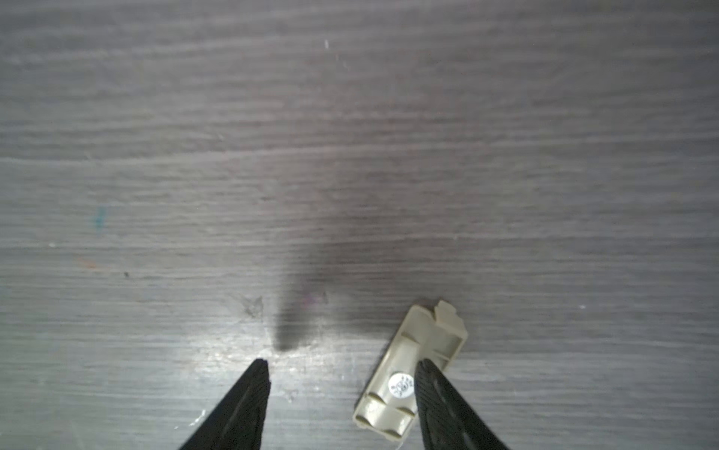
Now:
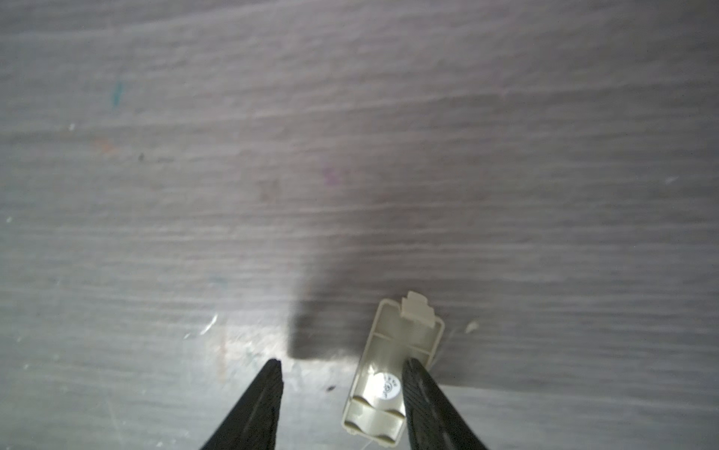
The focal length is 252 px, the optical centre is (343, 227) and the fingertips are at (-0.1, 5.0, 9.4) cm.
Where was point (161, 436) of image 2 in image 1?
out of view
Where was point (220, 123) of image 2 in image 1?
[204, 249]
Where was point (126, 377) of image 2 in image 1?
out of view
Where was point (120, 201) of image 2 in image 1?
[105, 312]
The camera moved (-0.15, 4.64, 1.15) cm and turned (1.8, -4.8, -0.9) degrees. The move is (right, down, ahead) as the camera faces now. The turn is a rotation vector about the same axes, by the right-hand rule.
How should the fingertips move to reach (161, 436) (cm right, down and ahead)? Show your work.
Match in image 1: out of view, so can't triangulate
Estimated depth ≈ 12.5 cm
Right of the camera ≈ -9.0 cm
Down from the camera ≈ 9.7 cm
From the fingertips = (right, down, depth) − fingertips = (-9.0, 9.7, 12.5) − (-0.1, 5.0, 9.4) = (-8.9, 4.7, 3.1) cm
Between the fingers? no
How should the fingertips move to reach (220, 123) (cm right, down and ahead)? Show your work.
Match in image 1: (204, 249)
Lens distortion: small
With the camera's turn undone = (204, 249) rotated by (-1.8, 4.8, 0.9) degrees = (230, 254)
Shift in y = 254 − 123 = 131 px
Pixels from centre = 254 − 227 = 27 px
Depth = (focal length × move down − pixels from centre × move ahead) ÷ shift = (252 × 4.64 − 27 × 1.15) ÷ 131 = (1169.28 − 31.05) ÷ 131 = 1138.23 ÷ 131 = 8.7 cm
Right of the camera ≈ -4.2 cm
Down from the camera ≈ -3.4 cm
From the fingertips = (right, down, depth) − fingertips = (-4.2, -3.4, 8.7) − (-0.1, 5.0, 9.4) = (-4.1, -8.4, -0.7) cm
Between the fingers? no
